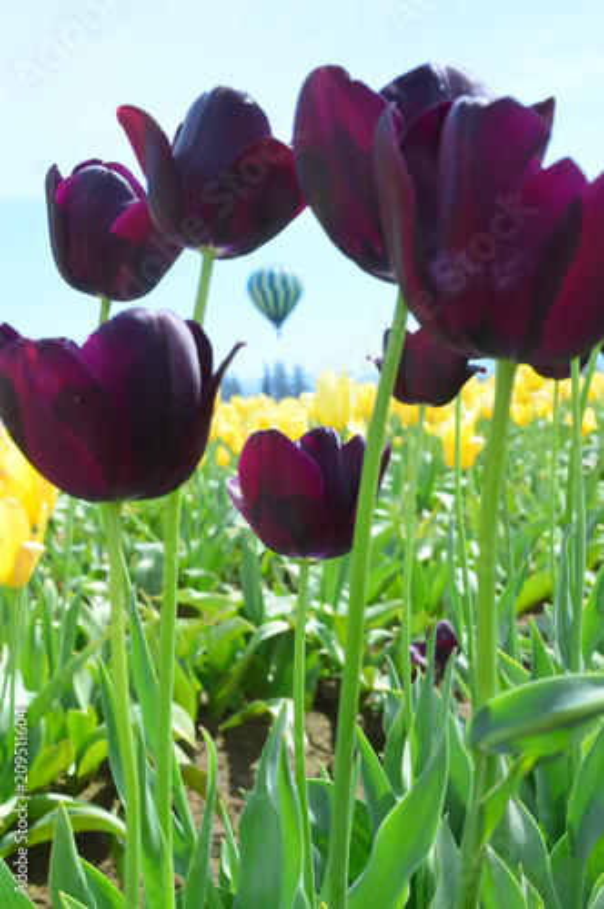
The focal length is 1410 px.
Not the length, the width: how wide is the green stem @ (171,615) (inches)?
0.4 inches
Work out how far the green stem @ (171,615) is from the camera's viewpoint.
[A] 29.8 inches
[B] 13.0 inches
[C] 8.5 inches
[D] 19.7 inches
A
